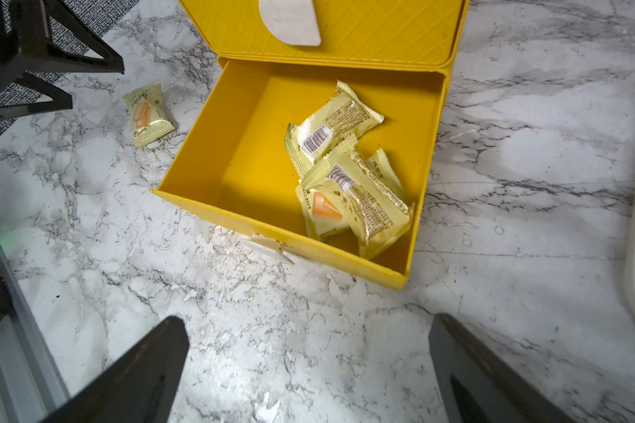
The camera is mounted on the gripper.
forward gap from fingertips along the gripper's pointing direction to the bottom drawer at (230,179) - 17.4 cm.
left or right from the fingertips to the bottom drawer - Left.
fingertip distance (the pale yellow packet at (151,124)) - 32.0 cm.
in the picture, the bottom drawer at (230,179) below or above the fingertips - Above.
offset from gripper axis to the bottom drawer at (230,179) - 7.9 cm to the left and 2.3 cm down.
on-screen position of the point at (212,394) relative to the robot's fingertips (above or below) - Below.
